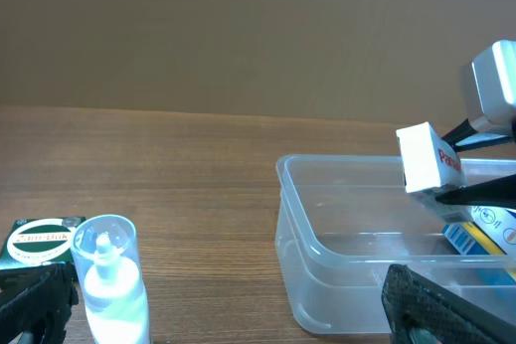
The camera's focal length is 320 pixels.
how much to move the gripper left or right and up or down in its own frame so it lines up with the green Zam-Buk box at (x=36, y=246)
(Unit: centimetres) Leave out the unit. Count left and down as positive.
[+17.0, +11.4]

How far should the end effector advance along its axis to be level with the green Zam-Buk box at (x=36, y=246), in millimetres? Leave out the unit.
150

